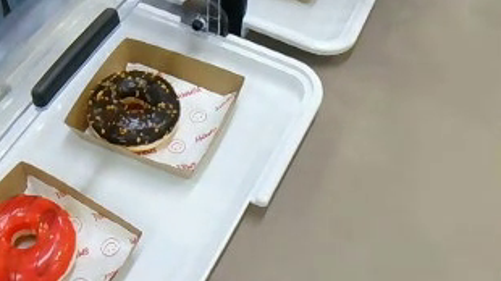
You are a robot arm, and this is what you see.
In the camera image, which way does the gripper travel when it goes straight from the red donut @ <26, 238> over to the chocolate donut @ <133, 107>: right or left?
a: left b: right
b
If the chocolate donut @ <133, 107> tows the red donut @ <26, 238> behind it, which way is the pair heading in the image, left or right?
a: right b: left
a
